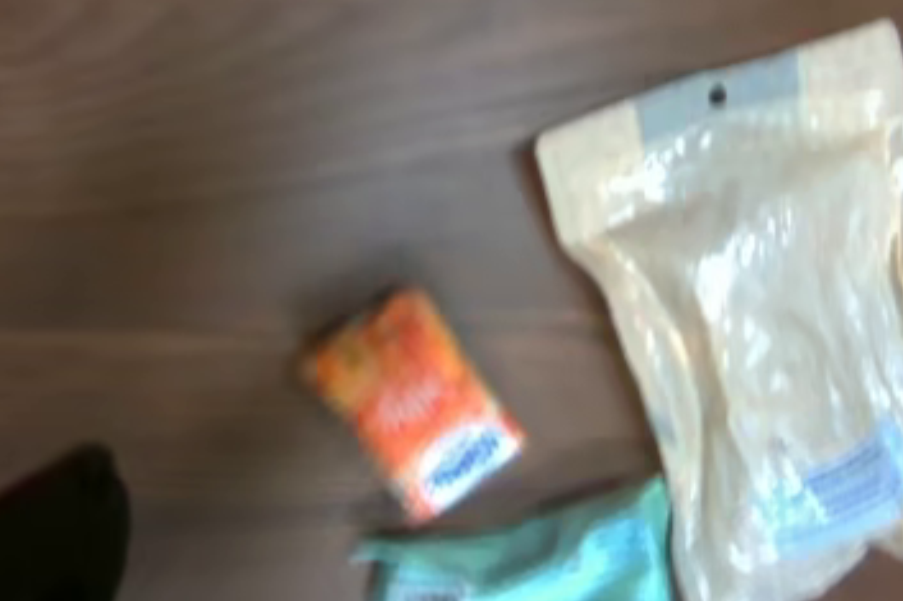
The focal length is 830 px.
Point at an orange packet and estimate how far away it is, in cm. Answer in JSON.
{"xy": [392, 377], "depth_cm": 29.4}
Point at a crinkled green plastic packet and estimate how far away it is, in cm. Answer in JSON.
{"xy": [541, 589], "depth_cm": 30.5}
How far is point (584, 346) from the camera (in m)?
0.34
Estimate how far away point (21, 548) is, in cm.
7.4
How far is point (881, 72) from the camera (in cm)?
32.9
